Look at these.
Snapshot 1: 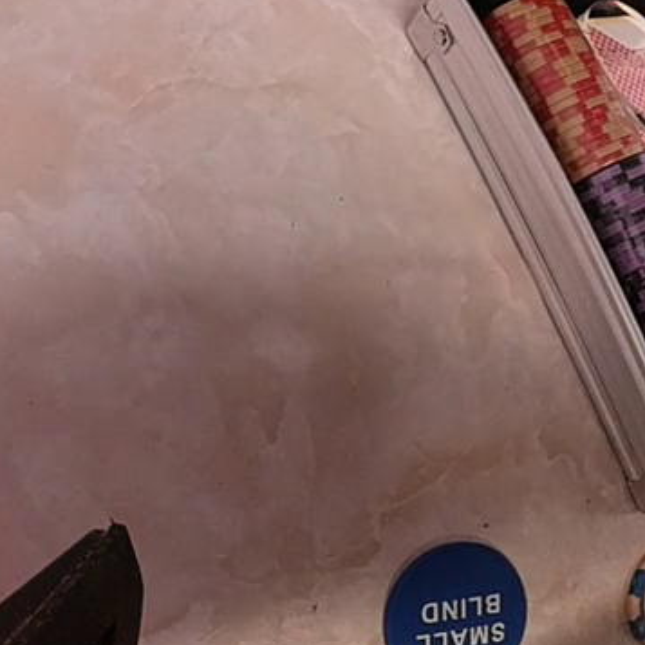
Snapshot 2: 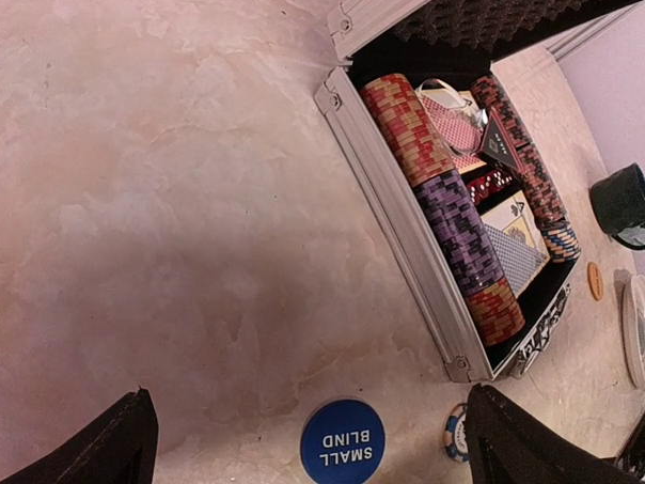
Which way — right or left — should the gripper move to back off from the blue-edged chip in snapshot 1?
left
